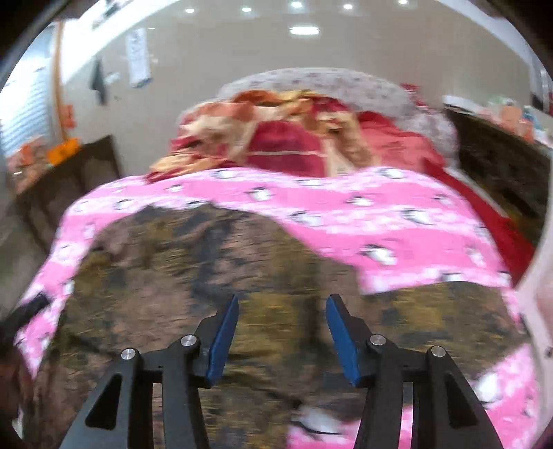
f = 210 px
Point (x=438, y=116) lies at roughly 0.629 m from the camera.
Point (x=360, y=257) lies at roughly 0.269 m from the camera.
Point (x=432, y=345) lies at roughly 0.166 m from the camera.
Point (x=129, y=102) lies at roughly 1.007 m from the camera.
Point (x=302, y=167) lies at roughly 0.657 m from the camera.
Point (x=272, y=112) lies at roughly 0.660 m from the camera.
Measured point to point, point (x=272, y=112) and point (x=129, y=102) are 1.243 m apart.
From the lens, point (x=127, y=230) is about 0.318 m away.
